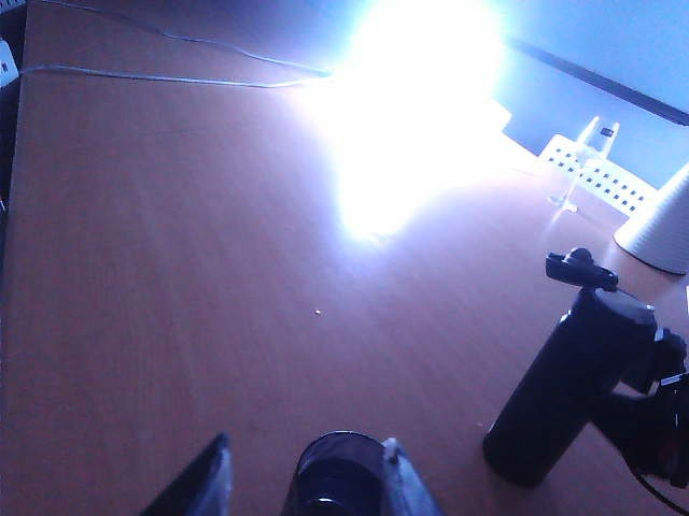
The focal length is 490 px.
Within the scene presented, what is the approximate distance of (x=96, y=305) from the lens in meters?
0.515

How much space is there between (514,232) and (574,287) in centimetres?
17.8

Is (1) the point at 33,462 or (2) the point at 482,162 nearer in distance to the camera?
(1) the point at 33,462

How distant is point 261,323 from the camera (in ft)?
1.845

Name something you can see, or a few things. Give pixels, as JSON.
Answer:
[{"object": "cable", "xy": [162, 77]}]

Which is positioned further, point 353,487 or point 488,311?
point 488,311

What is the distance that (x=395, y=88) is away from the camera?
1.781m

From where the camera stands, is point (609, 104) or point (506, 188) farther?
point (609, 104)

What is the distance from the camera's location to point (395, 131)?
1.345 meters

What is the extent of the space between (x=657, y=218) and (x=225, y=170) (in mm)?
910

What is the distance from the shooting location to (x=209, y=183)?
80.6 centimetres

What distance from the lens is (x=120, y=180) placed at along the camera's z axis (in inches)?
29.01

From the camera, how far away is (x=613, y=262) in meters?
1.011

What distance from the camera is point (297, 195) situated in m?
0.860

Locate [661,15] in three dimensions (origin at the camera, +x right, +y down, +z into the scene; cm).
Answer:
(125.4, -99.5, 198.6)

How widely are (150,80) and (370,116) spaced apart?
582mm

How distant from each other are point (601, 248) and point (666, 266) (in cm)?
14.9

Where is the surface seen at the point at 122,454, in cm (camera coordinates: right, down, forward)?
(-18.3, 15.5, 38.9)
